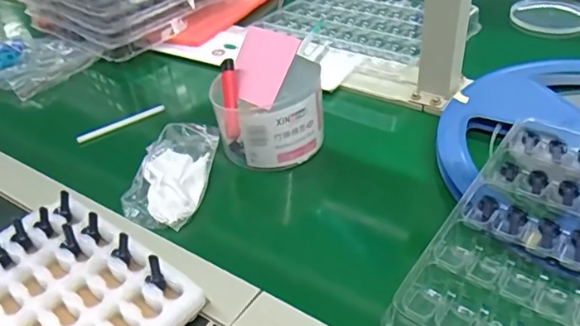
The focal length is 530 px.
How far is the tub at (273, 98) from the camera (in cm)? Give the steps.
Edge pixels: (265, 29), (265, 170)
Physical size ≈ 14.4 cm
Size in pixels = 170 − 29 = 141 px
Depth = focal length × physical size / size in pixels = 530 × 14.4 / 141 = 54.1 cm
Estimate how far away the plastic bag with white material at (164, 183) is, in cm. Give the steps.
Edge pixels: (201, 124), (147, 229)
Physical size ≈ 11.6 cm
Size in pixels = √((201 − 147)² + (229 − 124)²) = 118 px
Depth = focal length × physical size / size in pixels = 530 × 11.6 / 118 = 52.1 cm
